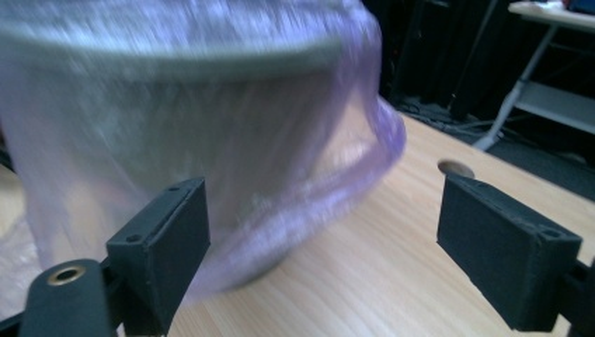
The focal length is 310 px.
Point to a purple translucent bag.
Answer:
(211, 162)

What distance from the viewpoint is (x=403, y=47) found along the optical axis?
157.0 centimetres

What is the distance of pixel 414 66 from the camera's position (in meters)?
2.048

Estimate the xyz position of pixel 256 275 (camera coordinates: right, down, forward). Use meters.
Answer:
(-0.035, 0.091, 0.260)

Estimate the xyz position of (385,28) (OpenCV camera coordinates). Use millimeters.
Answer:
(463, -731, 1591)

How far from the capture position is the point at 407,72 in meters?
1.673

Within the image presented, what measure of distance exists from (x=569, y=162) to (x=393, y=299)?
2.040 meters

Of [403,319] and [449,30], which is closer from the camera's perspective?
[403,319]

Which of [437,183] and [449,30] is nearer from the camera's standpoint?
[437,183]

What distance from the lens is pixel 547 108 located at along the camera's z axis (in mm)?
1564

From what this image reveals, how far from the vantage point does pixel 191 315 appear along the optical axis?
0.229 meters

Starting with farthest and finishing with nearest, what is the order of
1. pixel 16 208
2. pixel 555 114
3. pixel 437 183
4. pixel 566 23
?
pixel 555 114
pixel 566 23
pixel 437 183
pixel 16 208

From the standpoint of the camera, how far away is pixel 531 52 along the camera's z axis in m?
1.599

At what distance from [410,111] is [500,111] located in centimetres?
50.7

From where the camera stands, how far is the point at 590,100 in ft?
4.877

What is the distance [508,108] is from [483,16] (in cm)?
57.0

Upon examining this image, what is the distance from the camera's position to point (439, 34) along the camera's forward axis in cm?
185.7

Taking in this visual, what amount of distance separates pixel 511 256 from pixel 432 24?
1744mm
